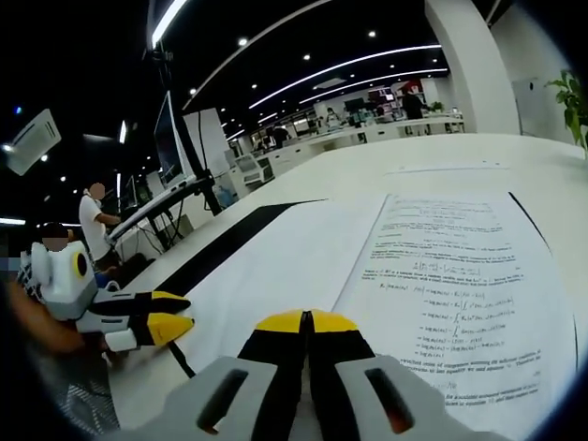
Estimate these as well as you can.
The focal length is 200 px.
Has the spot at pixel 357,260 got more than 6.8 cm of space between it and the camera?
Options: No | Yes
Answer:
Yes
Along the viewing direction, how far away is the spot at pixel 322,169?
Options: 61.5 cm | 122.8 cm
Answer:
61.5 cm
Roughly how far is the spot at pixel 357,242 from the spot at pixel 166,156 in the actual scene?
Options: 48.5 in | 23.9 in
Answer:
23.9 in
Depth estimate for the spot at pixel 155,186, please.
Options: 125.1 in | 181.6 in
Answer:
181.6 in
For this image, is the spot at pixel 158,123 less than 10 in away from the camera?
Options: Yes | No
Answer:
No
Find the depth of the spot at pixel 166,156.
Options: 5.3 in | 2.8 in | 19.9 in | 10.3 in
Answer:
19.9 in
